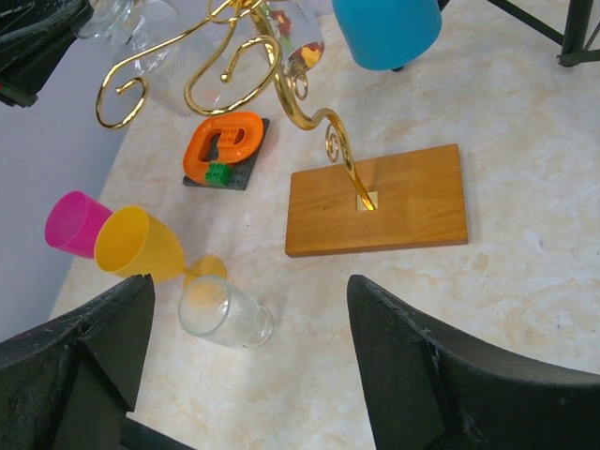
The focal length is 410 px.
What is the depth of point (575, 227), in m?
0.395
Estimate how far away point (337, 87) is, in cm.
62.0
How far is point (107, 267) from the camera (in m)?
0.464
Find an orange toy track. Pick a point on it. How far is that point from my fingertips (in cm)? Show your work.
Where the fingertips would meet: pixel (247, 283), depth ≈ 14.9 cm
Orange toy track: pixel (236, 127), depth ≈ 64.8 cm
Ahead = object depth - fingertip depth = 64.8 - 14.9 = 49.9 cm
Right of the fingertips ≈ -3.0 cm
Down from the fingertips ≈ -18.1 cm
Straight-line distance = sqrt(ahead^2 + right^2 + down^2) = sqrt(49.9^2 + (-3.0)^2 + (-18.1)^2) = 53.2 cm
